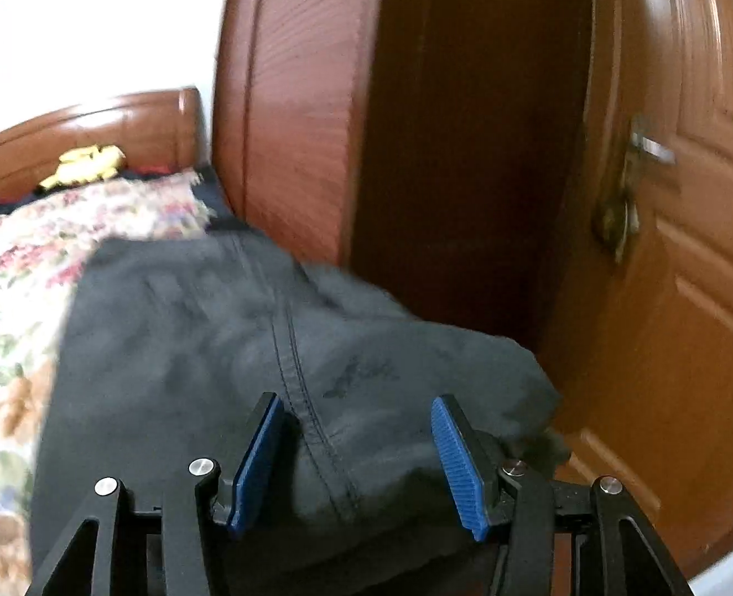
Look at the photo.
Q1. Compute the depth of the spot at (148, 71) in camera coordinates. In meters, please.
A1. 1.30 meters, roughly.

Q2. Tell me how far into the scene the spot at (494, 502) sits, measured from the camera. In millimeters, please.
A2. Close to 65 millimeters.

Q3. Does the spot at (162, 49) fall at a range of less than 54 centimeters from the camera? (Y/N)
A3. N

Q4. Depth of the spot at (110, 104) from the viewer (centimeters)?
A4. It's about 122 centimeters away.

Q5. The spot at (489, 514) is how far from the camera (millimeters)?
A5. It's about 62 millimeters away.

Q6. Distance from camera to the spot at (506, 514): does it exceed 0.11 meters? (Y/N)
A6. N

